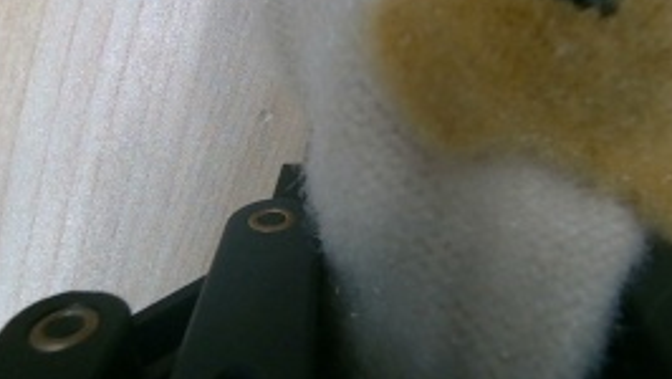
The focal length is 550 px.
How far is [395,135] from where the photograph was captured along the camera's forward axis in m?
0.062

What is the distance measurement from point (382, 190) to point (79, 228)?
7.3 cm

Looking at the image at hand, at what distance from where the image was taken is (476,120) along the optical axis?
56 millimetres

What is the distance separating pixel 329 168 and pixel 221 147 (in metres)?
0.045

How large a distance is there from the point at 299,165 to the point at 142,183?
31mm

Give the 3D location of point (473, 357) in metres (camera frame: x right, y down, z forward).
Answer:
(0.016, 0.019, 0.063)

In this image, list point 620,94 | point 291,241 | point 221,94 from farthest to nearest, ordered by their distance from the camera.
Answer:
point 221,94
point 291,241
point 620,94

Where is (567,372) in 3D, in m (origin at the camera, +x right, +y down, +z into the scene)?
(0.026, 0.021, 0.062)

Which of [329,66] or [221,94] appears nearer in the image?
[329,66]

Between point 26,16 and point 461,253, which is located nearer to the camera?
point 461,253

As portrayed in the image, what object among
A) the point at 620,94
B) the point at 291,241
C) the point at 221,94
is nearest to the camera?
the point at 620,94

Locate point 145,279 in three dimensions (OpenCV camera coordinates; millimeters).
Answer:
(-37, 17, 111)

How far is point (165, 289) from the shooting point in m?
0.110

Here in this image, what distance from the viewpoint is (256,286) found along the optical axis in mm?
67

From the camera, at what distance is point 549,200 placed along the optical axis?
0.058m

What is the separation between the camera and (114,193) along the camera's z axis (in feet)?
0.365

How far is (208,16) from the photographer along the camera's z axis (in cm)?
11.1

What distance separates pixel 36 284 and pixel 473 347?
3.49 inches

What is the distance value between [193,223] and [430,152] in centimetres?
6.4

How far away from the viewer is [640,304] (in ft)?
0.197

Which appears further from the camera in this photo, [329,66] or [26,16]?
[26,16]

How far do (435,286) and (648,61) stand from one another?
32 millimetres

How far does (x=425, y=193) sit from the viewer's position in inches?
2.40
